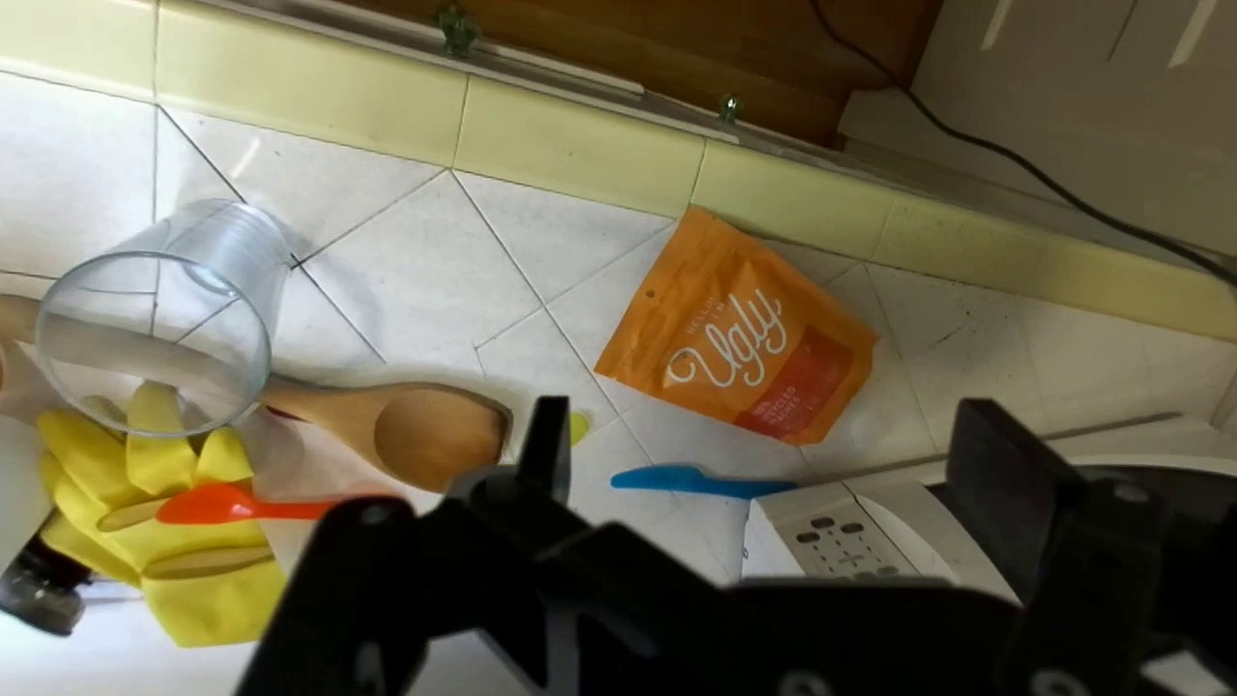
### How long is the orange sachet at (736, 344) in reality?
About 176mm

### How much is the width of the orange sachet at (736, 344)?
About 124mm

### Camera-to-orange sachet at (736, 344) range?
About 506mm

